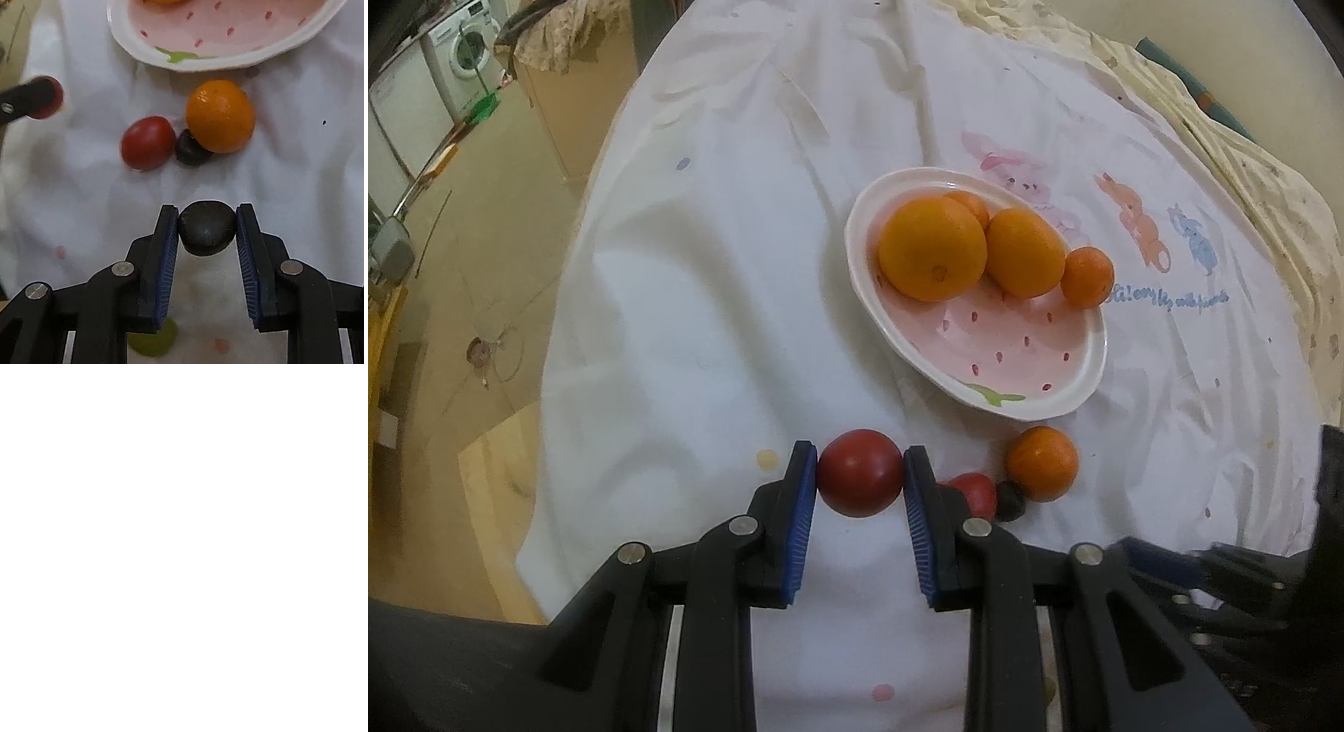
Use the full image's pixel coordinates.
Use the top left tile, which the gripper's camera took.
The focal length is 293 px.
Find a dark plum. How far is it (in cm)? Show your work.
Pixel: (207, 227)
Edges: (207, 200), (207, 256)
Size in the image = 256 - 200 = 56 px
True size: about 2.3 cm
Depth = focal length * true size / size in the image = 293 * 2.3 / 56 = 12.0 cm
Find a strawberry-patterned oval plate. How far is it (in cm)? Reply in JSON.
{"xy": [232, 28], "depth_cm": 20.5}
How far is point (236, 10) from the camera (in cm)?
21.0
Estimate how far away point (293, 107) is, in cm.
16.8
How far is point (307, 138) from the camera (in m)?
0.161
